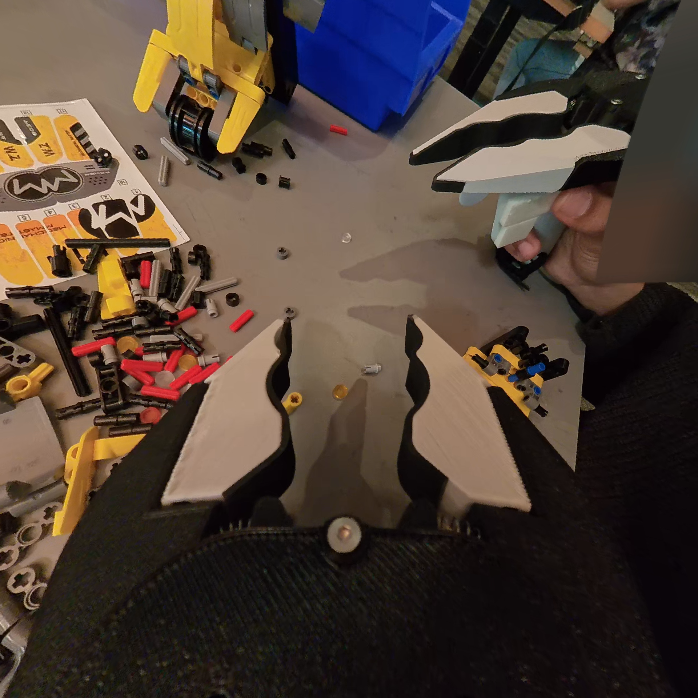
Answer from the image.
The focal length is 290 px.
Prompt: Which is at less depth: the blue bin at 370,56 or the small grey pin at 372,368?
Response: The small grey pin is nearer the lens.

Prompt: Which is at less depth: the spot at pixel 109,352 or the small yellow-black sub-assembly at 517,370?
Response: The spot at pixel 109,352 is nearer the lens.

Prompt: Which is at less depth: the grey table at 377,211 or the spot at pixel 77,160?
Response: The spot at pixel 77,160 is nearer the lens.

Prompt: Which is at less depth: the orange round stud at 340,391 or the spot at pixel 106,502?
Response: The spot at pixel 106,502 is nearer the lens.

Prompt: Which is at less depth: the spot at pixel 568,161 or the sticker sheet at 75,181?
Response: The spot at pixel 568,161 is nearer the lens.

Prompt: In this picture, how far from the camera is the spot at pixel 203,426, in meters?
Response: It's about 0.077 m away.

